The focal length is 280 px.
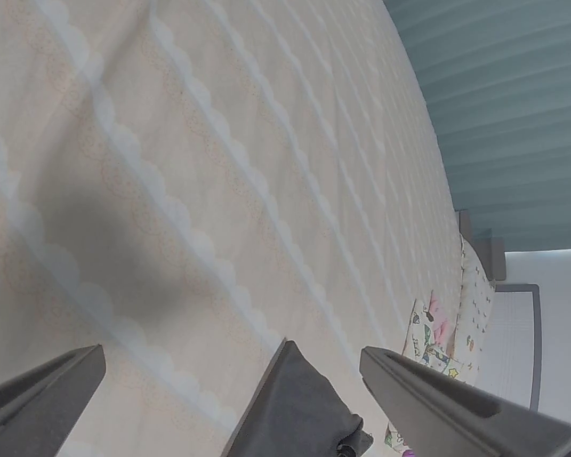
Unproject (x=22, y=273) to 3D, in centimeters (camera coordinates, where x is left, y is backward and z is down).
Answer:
(12.5, -9.5, 2.4)

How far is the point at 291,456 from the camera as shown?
8.69 inches

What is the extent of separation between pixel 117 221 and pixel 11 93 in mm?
93

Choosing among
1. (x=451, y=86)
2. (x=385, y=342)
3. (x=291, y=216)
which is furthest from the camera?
(x=451, y=86)

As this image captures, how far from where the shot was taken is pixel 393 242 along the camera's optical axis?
1.619 ft

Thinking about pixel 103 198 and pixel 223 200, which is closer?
pixel 103 198

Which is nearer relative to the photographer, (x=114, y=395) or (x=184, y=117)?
(x=114, y=395)

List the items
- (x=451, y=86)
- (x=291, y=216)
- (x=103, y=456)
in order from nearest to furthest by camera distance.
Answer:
(x=103, y=456)
(x=291, y=216)
(x=451, y=86)

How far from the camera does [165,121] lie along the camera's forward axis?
16.4cm

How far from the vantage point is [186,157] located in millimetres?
176

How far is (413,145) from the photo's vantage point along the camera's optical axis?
2.335ft

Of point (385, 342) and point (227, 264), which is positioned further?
point (385, 342)

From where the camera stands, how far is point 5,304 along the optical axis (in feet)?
0.28

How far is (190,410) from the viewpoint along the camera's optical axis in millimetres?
165

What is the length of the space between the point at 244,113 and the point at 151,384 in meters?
0.22

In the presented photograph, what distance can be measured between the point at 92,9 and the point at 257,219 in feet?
0.65

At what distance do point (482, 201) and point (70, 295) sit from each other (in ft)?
6.56

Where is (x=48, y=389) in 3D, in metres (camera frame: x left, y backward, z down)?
(0.061, -0.051, 0.045)

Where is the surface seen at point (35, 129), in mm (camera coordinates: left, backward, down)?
(125, -100, -52)

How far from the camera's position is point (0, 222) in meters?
0.09

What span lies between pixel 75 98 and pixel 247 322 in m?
0.20

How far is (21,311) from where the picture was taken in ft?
0.31

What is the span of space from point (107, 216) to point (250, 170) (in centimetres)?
12.1
